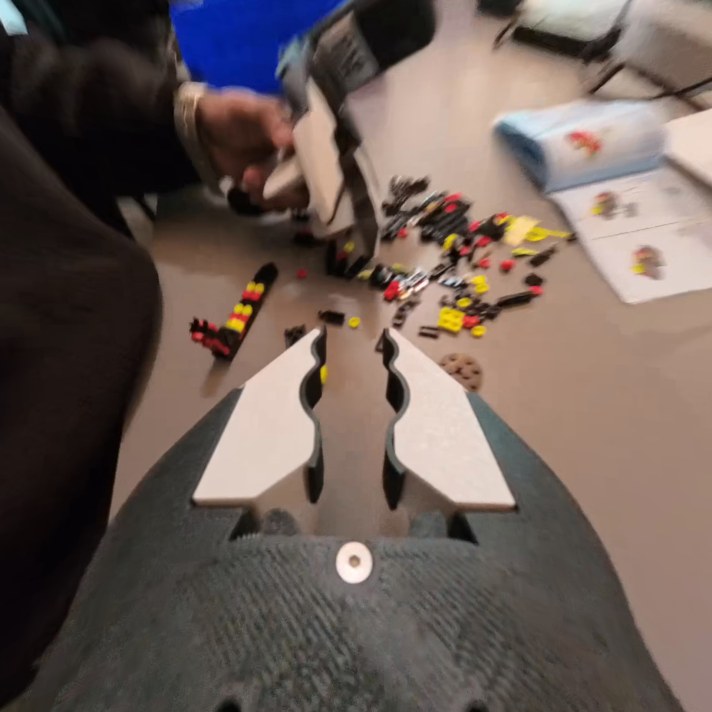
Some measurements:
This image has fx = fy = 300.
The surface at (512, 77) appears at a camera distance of 384 millimeters.
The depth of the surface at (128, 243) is 270 millimeters.
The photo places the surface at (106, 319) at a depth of 230 millimeters.
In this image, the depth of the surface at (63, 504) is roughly 193 millimeters.
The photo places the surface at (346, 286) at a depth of 261 millimeters.
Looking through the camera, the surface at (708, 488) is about 159 millimeters away.
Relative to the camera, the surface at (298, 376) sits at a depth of 98 millimeters.
